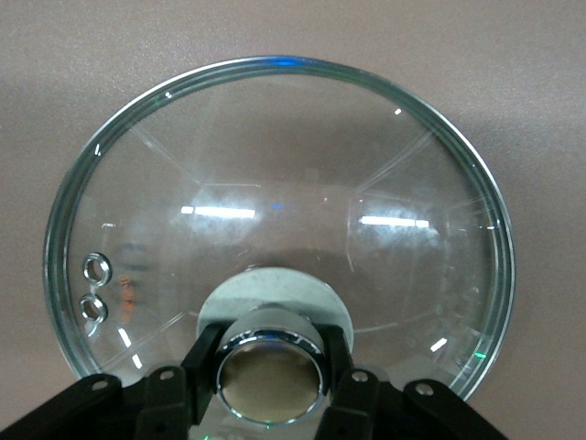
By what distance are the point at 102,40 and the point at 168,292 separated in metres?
0.12

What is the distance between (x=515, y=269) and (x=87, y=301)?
227 mm

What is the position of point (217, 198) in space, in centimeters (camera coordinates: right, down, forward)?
(-3.9, -1.3, 17.6)

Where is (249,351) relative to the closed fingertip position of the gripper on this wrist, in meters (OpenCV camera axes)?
(-0.007, -0.015, -0.034)

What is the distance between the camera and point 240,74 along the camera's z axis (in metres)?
0.16

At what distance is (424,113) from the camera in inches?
6.48

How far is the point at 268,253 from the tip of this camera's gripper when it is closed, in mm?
51

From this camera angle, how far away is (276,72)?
0.524ft

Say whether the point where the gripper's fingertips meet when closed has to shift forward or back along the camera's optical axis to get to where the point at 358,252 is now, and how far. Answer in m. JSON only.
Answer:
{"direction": "forward", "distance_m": 0.021}

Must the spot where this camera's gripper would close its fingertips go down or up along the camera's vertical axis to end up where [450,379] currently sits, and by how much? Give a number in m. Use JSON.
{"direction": "down", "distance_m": 0.028}

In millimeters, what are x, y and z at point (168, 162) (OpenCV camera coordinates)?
(-61, -29, 171)

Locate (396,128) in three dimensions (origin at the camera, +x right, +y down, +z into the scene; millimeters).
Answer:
(47, -45, 168)

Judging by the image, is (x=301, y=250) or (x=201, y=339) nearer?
(x=201, y=339)

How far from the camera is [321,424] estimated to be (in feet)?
0.28

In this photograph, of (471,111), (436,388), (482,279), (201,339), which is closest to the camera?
(436,388)

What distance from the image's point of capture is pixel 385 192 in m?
0.18

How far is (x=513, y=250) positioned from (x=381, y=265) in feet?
0.22

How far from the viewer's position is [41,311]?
7.62 inches

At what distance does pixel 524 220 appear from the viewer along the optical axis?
18.3 centimetres

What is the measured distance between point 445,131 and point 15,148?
205 millimetres

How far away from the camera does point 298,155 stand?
6.71 inches

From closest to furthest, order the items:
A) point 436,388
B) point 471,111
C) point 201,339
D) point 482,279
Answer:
point 436,388 → point 201,339 → point 471,111 → point 482,279

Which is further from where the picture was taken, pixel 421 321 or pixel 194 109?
pixel 421 321

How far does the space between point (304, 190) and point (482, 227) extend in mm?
94

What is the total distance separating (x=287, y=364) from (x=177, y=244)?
0.09m

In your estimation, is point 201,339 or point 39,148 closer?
point 201,339

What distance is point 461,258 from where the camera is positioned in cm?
18.7
